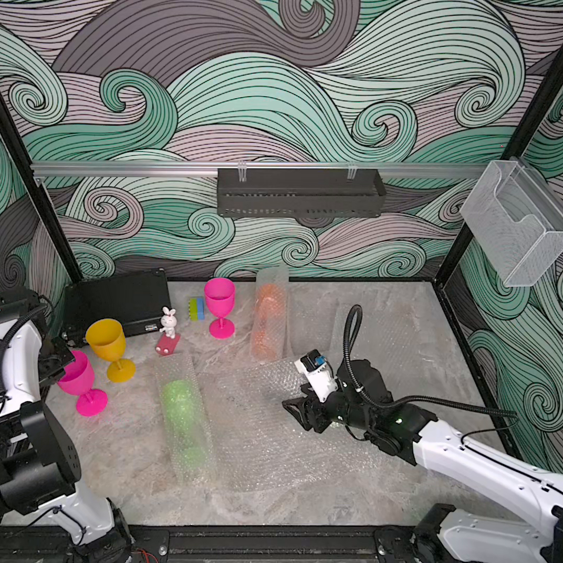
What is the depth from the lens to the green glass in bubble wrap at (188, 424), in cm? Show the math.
Edges: (176, 361), (201, 487)
Physical size ≈ 28.6 cm
Size in the image = √((201 − 176)² + (487 − 361)²) = 128 px
Focal length ≈ 380 px
Depth = focal length × physical size ÷ size in the image = 380 × 28.6 ÷ 128 = 84.9 cm
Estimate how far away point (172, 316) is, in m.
1.035
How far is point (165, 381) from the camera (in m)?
0.916
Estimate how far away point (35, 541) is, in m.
0.763
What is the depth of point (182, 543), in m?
0.768
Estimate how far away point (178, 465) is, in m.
0.790
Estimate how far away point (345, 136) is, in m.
0.924
